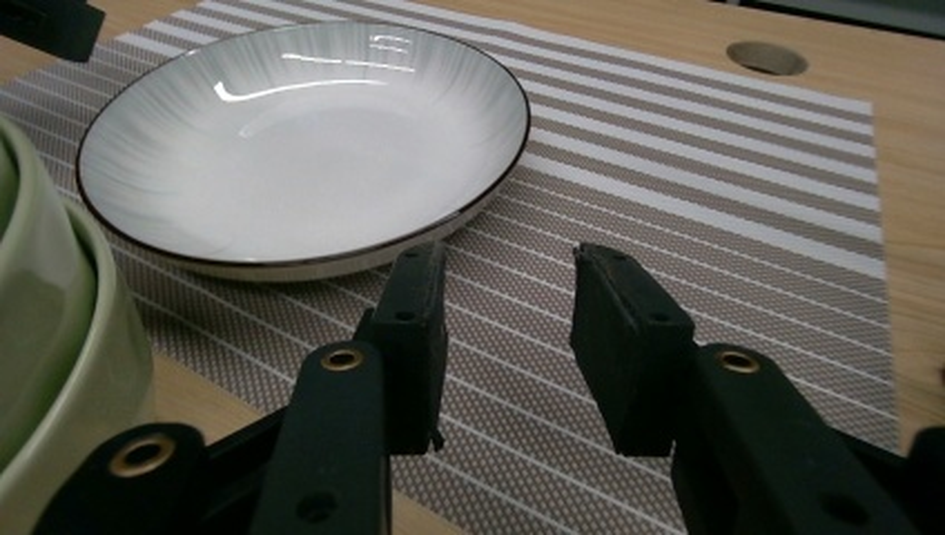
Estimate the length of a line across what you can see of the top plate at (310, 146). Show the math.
Physical span: about 16.7 cm
Edge pixels: (78, 178), (527, 126)
Span in pixels = sqrt((527 - 78)^2 + (178 - 126)^2) = 452 px
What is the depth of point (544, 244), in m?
0.197
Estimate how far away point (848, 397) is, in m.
0.153
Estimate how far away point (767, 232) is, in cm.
20.3
